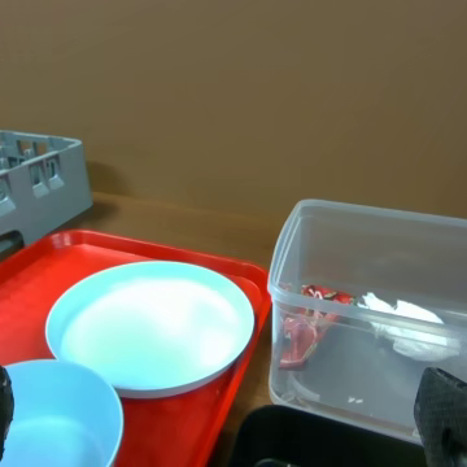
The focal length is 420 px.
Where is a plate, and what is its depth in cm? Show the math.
Pixel: (153, 322)
Edge pixels: (46, 329), (252, 329)
Size in the image = 252 - 46 = 206 px
True size ≈ 18.1 cm
Depth = focal length * true size / size in the image = 420 * 18.1 / 206 = 36.9 cm
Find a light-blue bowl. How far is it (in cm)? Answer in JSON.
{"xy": [66, 426], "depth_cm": 28.5}
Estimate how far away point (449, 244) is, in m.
0.393
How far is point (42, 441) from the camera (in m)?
0.277
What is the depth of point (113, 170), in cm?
69.4
